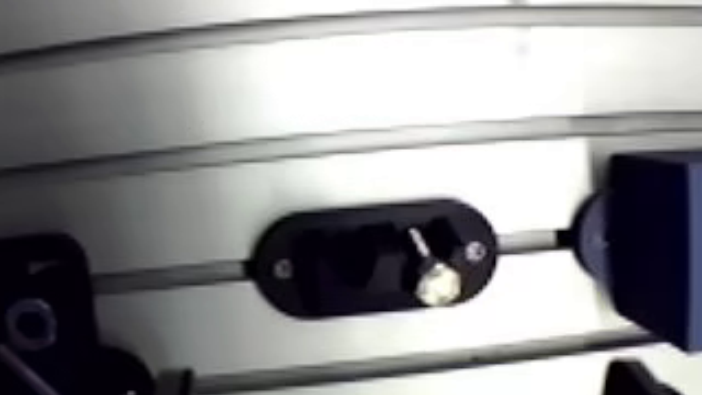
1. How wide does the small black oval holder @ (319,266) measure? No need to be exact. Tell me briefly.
Somewhere near 4 cm.
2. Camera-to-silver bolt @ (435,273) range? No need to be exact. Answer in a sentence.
It's about 31 cm away.
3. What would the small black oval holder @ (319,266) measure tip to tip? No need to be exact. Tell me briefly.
around 11 cm
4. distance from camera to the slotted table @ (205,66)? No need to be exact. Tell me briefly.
Somewhere near 34 cm.
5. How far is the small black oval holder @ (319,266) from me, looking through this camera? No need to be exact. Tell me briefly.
34 cm or so.
